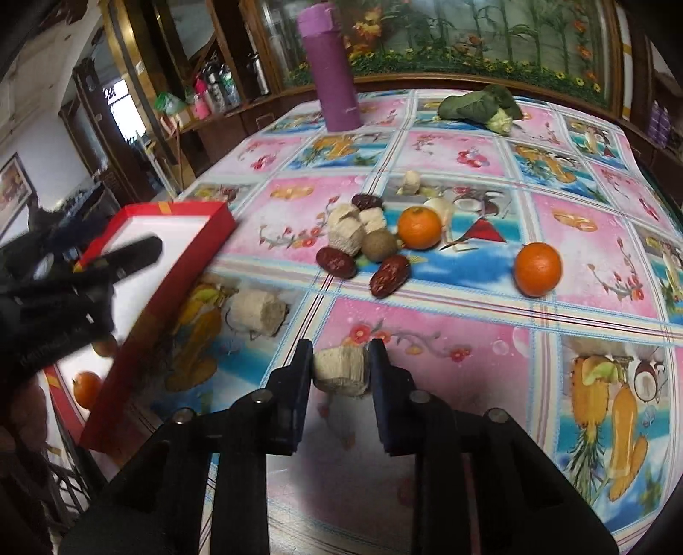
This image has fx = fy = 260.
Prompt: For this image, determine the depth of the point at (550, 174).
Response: 21.0 centimeters

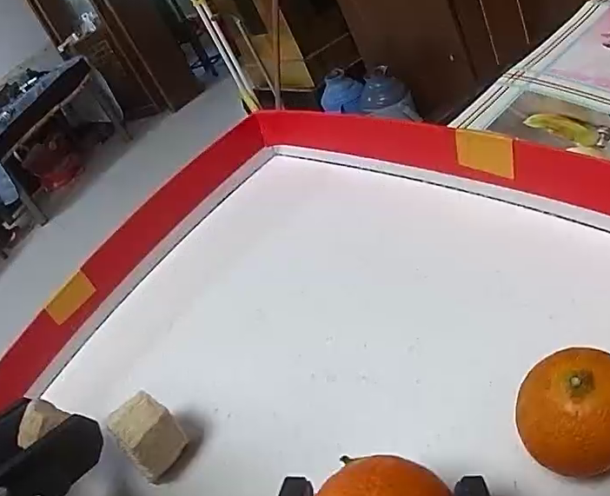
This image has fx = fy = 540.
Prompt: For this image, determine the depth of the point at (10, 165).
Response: 333.6 centimeters

